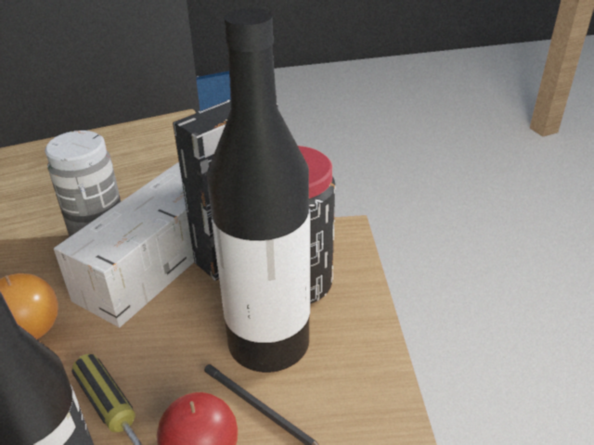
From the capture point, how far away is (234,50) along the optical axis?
0.382 metres

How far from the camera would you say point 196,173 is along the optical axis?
1.817 feet

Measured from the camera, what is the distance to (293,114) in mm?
2610

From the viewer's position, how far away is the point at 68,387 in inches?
14.59

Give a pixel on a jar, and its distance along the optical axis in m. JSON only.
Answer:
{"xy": [82, 178], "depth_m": 0.589}

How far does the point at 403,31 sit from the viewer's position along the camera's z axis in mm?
3027

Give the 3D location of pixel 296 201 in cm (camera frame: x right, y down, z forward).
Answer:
(0.0, -1.5, 43.6)

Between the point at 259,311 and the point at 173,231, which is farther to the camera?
the point at 173,231

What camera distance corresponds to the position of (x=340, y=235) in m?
0.685

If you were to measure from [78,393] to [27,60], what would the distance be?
0.486m

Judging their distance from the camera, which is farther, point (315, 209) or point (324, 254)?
point (324, 254)

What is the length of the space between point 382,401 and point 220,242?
0.634ft

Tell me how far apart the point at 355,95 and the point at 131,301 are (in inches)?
90.40

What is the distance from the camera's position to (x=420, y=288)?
175.4 centimetres

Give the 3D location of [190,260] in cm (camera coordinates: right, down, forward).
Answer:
(-11.3, 4.0, 64.4)

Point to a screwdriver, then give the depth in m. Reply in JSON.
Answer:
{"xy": [105, 395], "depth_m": 0.489}

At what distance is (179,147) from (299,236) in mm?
167

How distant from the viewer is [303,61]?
3.005m

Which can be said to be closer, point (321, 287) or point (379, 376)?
point (379, 376)
